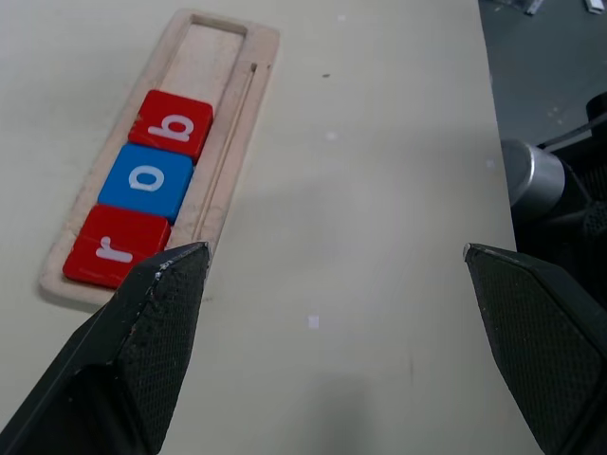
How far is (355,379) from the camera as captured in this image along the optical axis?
0.137m

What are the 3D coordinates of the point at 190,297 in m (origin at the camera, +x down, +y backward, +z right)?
(0.016, -0.086, -0.026)

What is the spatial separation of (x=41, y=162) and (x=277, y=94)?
110 millimetres

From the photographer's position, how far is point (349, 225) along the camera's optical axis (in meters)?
0.165

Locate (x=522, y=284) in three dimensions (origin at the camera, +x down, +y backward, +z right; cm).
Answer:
(1.2, -7.6, 4.5)

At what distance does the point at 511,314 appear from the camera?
8.0 centimetres

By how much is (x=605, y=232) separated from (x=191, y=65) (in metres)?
0.269

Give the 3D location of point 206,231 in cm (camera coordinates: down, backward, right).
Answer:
(0.1, -15.3, -4.0)

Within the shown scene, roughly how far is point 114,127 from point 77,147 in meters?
0.018

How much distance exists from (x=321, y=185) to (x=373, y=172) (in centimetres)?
2.7

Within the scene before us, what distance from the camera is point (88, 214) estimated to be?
0.475ft

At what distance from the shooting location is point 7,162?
149 mm

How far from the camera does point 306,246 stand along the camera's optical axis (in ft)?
0.518

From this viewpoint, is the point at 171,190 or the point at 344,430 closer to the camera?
the point at 344,430

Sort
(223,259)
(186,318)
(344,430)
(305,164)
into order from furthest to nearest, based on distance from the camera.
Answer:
1. (305,164)
2. (223,259)
3. (344,430)
4. (186,318)

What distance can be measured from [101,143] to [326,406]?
0.142 m

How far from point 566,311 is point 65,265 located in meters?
0.150

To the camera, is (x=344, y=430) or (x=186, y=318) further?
(x=344, y=430)

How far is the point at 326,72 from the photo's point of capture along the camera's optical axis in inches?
7.97

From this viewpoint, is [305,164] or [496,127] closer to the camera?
[305,164]

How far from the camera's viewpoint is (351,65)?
20.7 cm

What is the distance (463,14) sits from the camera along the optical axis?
0.246m

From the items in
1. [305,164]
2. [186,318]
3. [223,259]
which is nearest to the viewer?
[186,318]
